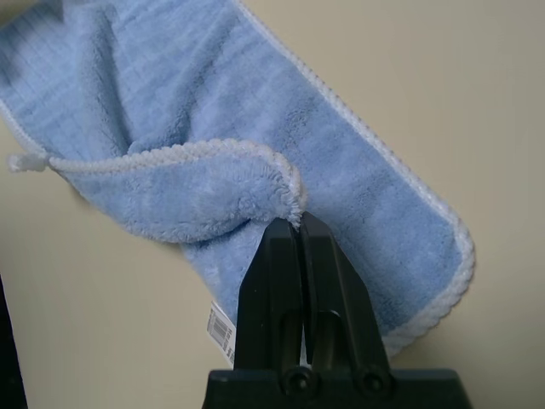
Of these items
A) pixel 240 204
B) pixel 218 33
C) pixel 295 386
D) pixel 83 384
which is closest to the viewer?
pixel 295 386

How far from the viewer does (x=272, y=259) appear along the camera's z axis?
9.8 centimetres

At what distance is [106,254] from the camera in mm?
198

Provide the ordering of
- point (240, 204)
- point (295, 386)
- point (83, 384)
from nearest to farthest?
point (295, 386) → point (240, 204) → point (83, 384)

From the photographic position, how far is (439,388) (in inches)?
2.49

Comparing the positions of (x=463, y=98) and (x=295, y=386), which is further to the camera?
(x=463, y=98)

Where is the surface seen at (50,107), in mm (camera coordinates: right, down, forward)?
(-158, -70, 242)

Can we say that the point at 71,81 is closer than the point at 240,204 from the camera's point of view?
No

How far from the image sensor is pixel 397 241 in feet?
0.53

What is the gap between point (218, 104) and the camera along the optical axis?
0.697 feet

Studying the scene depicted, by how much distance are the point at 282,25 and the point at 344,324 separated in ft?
0.69

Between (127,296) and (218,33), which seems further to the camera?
(218,33)

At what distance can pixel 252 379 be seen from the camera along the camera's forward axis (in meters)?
0.06

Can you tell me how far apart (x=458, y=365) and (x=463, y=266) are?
1.65 inches

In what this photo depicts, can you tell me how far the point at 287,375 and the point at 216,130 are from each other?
16.6 cm

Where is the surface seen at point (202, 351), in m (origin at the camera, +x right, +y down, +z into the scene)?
(-0.033, 0.074, 0.168)

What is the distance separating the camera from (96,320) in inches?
7.28

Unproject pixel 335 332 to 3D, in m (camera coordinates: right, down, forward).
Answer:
(0.016, 0.031, 0.081)

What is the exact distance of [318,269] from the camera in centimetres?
9.4

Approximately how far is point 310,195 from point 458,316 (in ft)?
0.29

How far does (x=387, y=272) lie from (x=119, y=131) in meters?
0.18

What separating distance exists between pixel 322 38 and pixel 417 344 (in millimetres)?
185

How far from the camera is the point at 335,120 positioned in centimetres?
19.2
